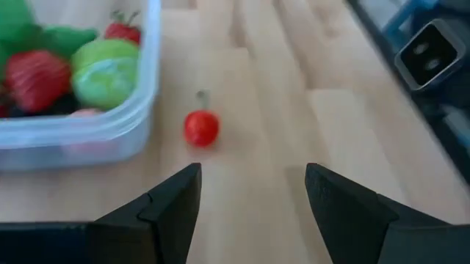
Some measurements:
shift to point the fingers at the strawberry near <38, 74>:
Left 5 in, up 2 in.
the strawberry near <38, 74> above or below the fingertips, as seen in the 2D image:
Above.
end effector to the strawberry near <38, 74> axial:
2 in.
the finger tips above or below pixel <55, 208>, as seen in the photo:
Above.
